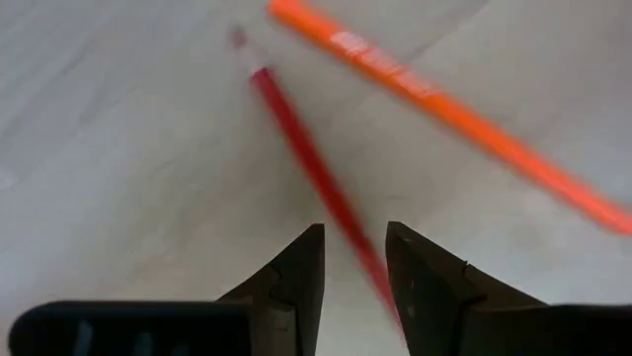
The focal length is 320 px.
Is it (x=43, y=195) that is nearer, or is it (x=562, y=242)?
(x=43, y=195)

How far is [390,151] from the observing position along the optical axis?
0.384 feet

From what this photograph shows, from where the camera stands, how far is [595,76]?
4.79 inches

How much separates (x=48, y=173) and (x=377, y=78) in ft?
0.372

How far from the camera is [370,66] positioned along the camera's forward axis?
0.109 meters

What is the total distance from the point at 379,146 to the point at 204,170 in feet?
0.204

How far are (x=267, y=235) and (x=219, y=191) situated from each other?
2.3 cm

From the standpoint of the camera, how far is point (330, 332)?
0.130 m

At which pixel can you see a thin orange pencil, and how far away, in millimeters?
[446,109], 116 millimeters

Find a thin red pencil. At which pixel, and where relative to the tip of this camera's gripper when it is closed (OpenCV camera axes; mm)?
(315,177), offset (-11, -20, 5)

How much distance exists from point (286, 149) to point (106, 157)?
2.33 inches

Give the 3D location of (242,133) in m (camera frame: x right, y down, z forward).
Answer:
(-0.026, -0.016, 0.108)

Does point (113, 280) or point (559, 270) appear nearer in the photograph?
point (113, 280)

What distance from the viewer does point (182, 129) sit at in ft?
0.346

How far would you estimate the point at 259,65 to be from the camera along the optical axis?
10.4cm

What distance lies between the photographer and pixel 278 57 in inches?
4.13

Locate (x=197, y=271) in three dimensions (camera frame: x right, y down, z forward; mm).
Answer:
(-45, 33, 117)

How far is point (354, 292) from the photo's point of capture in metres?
0.128
